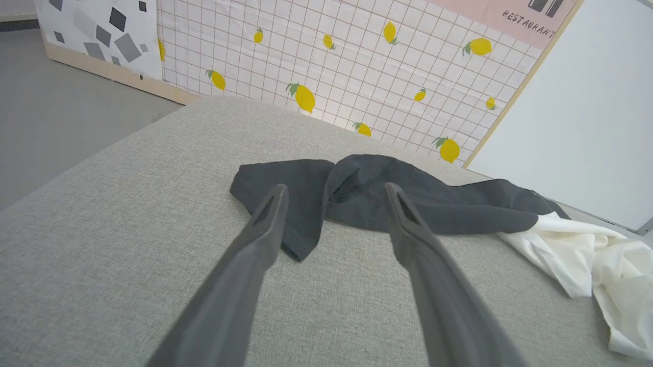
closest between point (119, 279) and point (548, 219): point (119, 279)
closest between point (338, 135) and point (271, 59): point (338, 135)
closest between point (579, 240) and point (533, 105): point (579, 240)
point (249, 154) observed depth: 309 millimeters
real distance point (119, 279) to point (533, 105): 1336 millimeters
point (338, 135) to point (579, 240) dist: 341 millimeters
